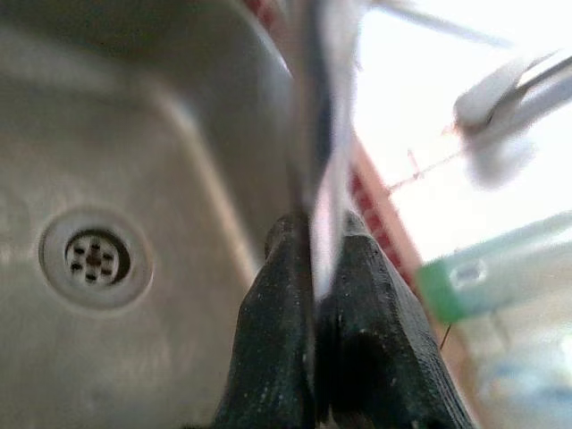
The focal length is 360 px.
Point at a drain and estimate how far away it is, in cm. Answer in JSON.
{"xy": [94, 258], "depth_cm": 29.0}
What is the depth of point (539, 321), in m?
0.33
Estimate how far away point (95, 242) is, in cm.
29.6
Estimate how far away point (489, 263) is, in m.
0.30
